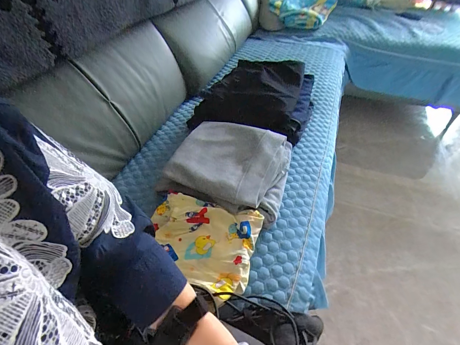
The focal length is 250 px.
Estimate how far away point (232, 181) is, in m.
0.596
